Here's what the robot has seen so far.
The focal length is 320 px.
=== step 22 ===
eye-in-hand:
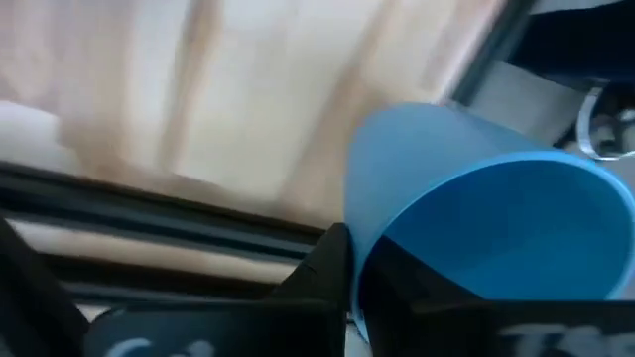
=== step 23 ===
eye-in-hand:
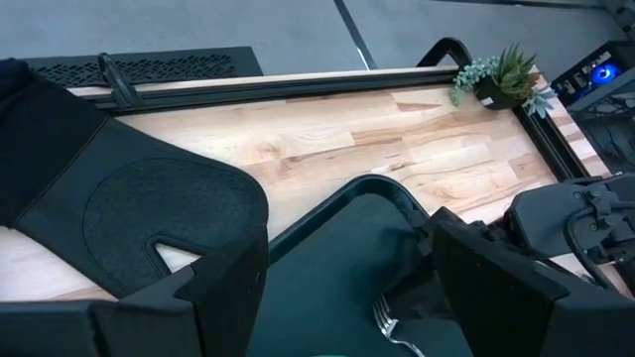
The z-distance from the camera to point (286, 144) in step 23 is 46.0 centimetres.
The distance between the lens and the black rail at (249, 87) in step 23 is 46.9 centimetres.
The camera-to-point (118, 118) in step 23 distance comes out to 39.5 centimetres.
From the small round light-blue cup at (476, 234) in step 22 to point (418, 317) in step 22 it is 9.5 centimetres.
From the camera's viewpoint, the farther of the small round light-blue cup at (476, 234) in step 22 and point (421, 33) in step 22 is point (421, 33) in step 22.
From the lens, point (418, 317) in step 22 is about 5.2 centimetres away.
